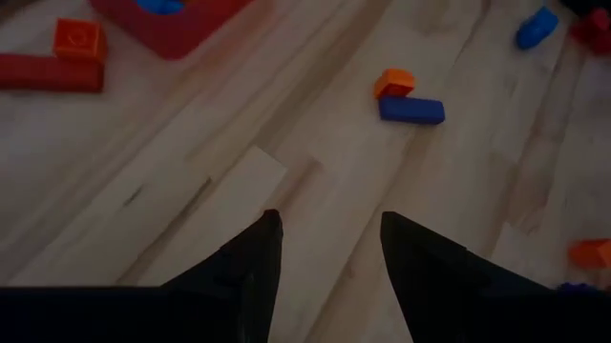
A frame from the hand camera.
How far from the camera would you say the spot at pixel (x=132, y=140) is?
0.266 m
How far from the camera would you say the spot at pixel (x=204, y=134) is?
0.285 m
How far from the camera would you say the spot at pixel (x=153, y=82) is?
0.287 m
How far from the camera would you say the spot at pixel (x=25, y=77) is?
0.244 m
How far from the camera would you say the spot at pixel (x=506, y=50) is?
0.443 m
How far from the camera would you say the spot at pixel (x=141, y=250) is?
0.243 m
